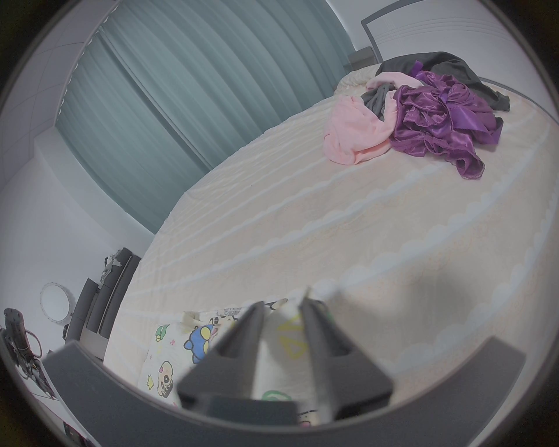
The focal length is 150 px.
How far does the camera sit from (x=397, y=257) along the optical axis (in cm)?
10.8

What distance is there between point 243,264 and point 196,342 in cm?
11.5

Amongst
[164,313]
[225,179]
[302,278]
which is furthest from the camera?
[225,179]

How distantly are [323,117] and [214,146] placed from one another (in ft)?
3.739

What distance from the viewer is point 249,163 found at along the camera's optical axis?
55.2 cm

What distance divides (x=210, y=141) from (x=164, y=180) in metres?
0.731

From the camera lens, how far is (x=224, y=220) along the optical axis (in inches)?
13.27

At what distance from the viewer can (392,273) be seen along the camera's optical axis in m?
0.103

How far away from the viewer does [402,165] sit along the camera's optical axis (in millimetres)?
162

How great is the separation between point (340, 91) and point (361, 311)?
47.55 inches

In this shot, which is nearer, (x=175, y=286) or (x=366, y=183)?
(x=366, y=183)

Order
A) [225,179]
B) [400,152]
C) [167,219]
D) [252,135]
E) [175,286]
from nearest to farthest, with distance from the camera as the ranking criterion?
[400,152] → [175,286] → [225,179] → [167,219] → [252,135]

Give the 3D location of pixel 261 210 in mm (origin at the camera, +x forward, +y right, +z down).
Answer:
(274, -32, -24)

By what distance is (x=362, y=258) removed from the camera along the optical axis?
126 mm

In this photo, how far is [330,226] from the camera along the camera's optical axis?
169mm

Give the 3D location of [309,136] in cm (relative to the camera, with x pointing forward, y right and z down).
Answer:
(41.2, 9.2, -26.3)

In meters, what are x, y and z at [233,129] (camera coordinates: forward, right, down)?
(1.171, -0.397, -0.837)

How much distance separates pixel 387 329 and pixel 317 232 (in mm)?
120

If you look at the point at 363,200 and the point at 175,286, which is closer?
the point at 363,200

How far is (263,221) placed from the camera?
0.814 ft

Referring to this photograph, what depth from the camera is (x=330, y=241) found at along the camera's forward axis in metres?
0.157

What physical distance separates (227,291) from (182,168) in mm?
1627

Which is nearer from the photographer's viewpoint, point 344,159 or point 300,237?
point 300,237
